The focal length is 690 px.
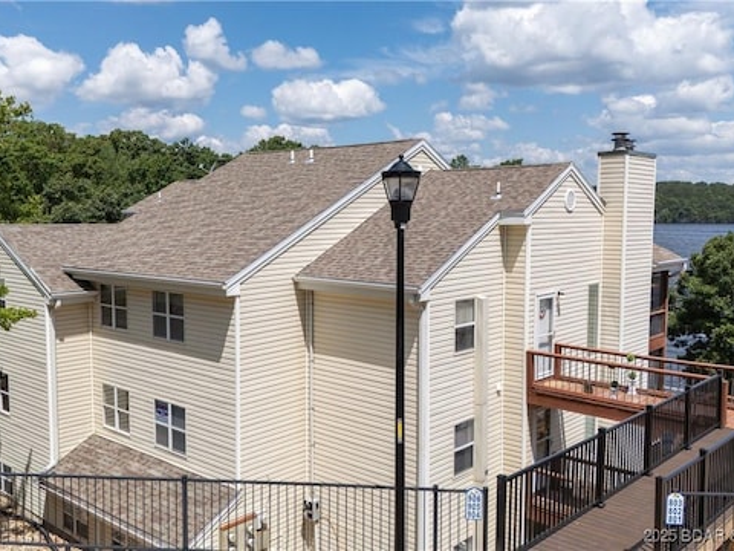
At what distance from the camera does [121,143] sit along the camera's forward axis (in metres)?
70.0

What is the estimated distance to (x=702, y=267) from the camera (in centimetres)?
2706

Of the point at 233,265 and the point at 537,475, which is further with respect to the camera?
the point at 233,265

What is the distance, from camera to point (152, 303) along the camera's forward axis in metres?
14.9

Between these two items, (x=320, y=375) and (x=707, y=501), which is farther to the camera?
(x=320, y=375)

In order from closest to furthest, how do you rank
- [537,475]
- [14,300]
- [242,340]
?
[537,475] < [242,340] < [14,300]

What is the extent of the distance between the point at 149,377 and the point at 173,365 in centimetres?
101

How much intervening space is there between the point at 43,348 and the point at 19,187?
14.8 metres

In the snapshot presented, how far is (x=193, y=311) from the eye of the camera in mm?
13993

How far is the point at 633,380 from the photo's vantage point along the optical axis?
14.3m

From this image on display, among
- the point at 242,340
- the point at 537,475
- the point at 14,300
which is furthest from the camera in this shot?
the point at 14,300

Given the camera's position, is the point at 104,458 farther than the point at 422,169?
No

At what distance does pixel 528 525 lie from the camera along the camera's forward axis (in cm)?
890

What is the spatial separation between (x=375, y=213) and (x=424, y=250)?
9.19 feet

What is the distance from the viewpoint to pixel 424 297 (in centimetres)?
1245

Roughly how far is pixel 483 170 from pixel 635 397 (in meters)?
6.21

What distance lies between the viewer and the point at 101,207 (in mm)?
33098

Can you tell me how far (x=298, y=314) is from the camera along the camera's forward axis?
1425 centimetres

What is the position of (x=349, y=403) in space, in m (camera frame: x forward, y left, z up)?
(13.78, 0.36, -2.56)

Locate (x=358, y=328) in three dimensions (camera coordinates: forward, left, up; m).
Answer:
(13.57, 0.17, -1.04)

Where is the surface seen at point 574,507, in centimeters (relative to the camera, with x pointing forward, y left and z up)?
(984, -292, -328)

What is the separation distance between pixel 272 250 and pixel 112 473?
6.12m

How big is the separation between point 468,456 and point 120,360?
819cm
